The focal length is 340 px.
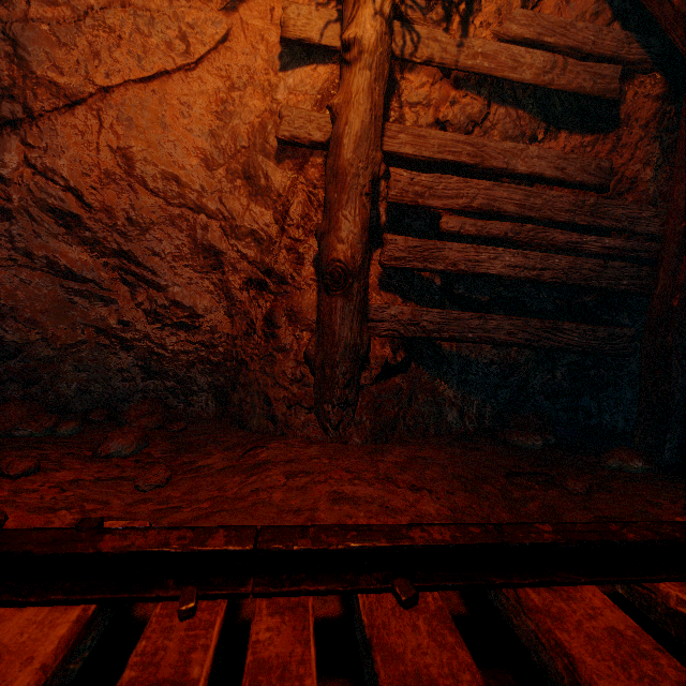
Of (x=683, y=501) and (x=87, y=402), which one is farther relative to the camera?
(x=87, y=402)

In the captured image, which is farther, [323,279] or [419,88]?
[419,88]

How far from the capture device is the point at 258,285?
9.04 ft

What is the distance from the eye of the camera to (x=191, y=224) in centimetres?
280

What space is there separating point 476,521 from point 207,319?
2.40m

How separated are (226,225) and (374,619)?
2758 mm

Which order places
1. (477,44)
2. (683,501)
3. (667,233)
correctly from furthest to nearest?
(667,233), (477,44), (683,501)

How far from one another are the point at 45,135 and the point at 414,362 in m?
3.22

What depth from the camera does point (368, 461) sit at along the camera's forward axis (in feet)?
6.63

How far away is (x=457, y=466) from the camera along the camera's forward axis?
2.12 metres

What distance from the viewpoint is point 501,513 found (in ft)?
5.81

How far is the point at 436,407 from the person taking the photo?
294cm

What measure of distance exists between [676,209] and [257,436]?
11.9 ft

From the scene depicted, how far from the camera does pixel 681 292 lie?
2.61 meters

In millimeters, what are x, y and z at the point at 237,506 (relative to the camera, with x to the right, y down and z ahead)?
(-459, 711, 1491)

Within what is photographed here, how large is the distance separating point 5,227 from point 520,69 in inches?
159

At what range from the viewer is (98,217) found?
2.63 m

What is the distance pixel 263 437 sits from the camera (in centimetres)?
231

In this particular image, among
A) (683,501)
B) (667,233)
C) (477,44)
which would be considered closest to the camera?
(683,501)

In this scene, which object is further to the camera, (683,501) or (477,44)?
(477,44)

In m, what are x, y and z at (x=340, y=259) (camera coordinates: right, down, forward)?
(-0.02, -0.52, 2.14)

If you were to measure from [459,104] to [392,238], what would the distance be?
127cm

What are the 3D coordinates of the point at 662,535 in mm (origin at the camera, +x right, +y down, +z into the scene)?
(885, 532, 949)
